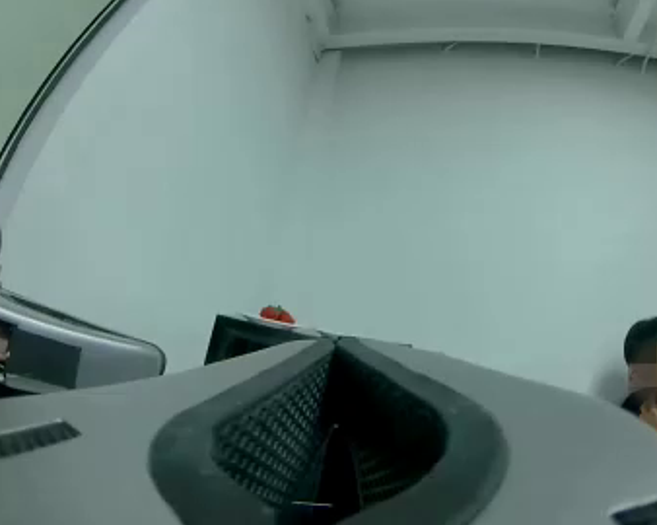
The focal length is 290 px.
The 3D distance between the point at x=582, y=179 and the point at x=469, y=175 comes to 544mm.
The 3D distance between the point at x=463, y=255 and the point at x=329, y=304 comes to 620mm.
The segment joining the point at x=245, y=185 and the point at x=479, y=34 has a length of 1520mm.
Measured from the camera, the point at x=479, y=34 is 1196mm away.
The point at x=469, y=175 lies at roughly 1227mm from the camera.
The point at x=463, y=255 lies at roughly 1180mm from the camera.
